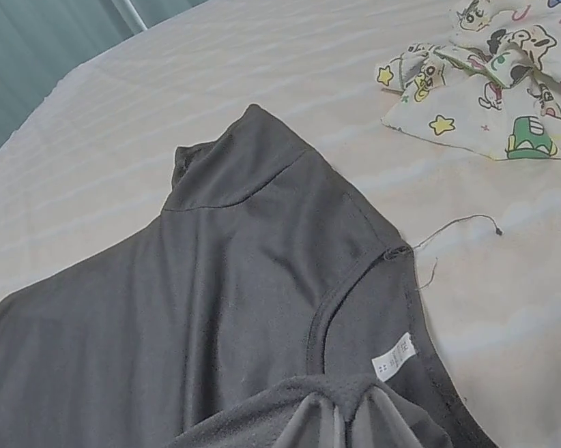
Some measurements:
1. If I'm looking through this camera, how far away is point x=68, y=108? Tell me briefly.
Looks like 36 inches.
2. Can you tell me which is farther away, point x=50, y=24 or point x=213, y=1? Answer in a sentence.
Point x=50, y=24 is further away.
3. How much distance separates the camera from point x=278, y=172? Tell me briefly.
Looks like 13 inches.
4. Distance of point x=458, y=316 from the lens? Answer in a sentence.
I'd estimate 8 inches.
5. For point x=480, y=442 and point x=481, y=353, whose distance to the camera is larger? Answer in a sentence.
Point x=481, y=353, it's more distant.
